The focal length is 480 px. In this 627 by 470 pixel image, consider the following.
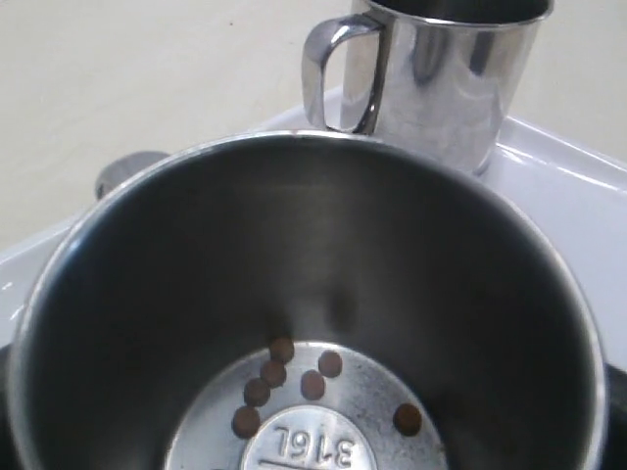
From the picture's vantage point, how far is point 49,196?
8.05 inches

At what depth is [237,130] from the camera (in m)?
0.250

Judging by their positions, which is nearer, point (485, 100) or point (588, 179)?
point (485, 100)

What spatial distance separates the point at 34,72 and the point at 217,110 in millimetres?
114

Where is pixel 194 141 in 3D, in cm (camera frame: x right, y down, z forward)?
(-5.9, -3.6, 24.2)

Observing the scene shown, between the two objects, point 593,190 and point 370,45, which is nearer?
point 370,45

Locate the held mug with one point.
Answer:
[295,246]

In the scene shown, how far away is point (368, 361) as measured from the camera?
8.0 centimetres

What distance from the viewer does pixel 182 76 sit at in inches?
11.44

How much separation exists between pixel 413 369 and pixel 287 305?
4.0cm

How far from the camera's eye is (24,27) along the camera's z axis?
0.328m

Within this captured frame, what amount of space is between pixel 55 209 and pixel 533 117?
0.249m

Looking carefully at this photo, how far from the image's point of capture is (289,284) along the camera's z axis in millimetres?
122

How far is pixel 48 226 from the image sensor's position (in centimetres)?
18.9

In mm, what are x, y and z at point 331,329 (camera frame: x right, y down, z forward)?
(4, 22, 92)

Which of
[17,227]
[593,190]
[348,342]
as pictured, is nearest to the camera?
[348,342]

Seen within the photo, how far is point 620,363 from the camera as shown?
158 millimetres

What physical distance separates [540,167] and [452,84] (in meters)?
0.082
